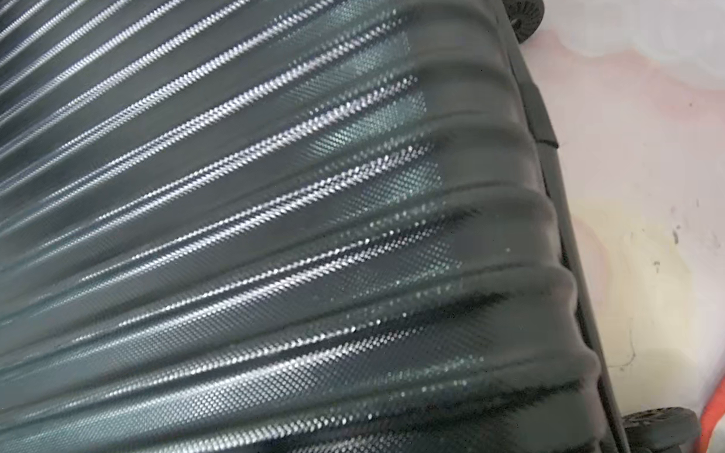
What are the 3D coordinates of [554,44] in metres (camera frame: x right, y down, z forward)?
(0.167, -0.146, 0.337)

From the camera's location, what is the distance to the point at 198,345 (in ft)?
0.389

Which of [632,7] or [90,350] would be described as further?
[632,7]

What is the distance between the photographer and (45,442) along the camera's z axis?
14.1 cm

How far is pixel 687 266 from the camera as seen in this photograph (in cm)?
24.4

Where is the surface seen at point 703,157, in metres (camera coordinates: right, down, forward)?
(0.245, -0.046, 0.259)

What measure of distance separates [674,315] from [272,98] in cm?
27.8

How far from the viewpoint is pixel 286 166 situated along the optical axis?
11.9cm

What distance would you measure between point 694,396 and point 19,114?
0.395m

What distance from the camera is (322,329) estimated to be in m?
0.101

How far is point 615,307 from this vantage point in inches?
10.10

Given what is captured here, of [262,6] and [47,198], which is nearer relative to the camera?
[262,6]

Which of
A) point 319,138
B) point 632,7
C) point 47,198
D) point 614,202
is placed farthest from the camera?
point 632,7

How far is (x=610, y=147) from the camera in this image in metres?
0.291

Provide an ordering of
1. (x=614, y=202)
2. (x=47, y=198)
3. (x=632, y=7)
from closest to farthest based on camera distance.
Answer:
1. (x=47, y=198)
2. (x=614, y=202)
3. (x=632, y=7)

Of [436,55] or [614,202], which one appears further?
[614,202]

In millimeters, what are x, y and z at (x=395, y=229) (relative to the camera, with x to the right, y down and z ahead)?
(9, 1, 97)

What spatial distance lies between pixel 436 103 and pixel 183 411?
10.6 centimetres

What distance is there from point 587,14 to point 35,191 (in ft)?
1.288

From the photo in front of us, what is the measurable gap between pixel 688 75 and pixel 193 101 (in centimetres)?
33.9

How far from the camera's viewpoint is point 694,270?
0.241 m

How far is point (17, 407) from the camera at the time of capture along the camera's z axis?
152 mm

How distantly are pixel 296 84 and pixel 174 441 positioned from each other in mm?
103
